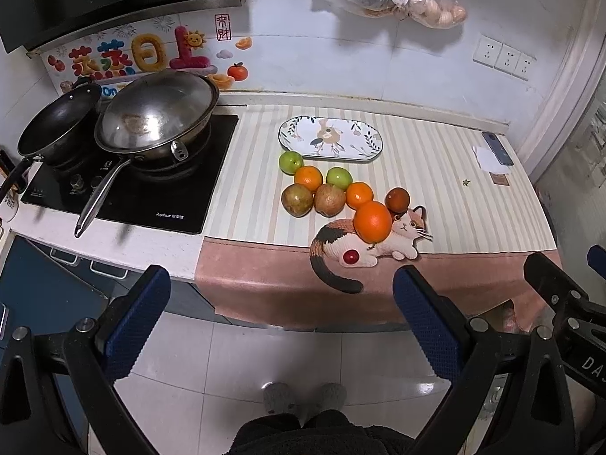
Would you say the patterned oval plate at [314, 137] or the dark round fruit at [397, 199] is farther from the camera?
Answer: the patterned oval plate
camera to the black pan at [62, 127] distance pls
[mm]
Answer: 701mm
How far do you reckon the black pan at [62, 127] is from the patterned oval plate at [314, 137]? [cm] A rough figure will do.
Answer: 85cm
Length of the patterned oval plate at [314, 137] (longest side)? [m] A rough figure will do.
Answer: 0.28m
